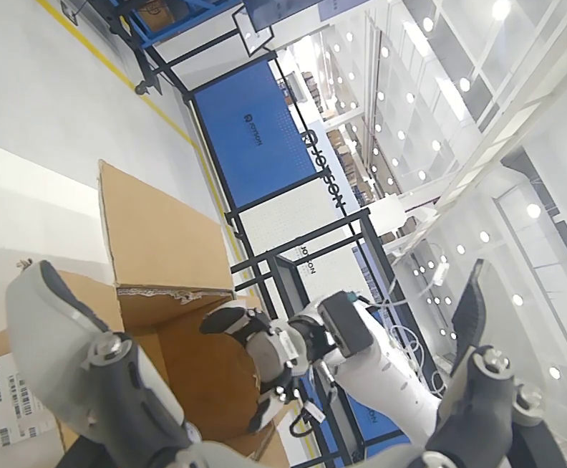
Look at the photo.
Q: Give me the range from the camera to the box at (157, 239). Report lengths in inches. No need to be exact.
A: It's about 16 inches away.
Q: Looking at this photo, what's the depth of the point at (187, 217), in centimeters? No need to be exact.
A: Maybe 49 centimeters.
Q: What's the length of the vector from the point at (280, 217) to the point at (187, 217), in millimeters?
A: Close to 3008 millimeters.
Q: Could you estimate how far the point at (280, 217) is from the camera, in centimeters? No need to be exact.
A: Around 349 centimeters.
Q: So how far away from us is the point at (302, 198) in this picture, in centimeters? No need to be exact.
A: About 347 centimeters.
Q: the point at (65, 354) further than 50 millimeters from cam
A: Yep
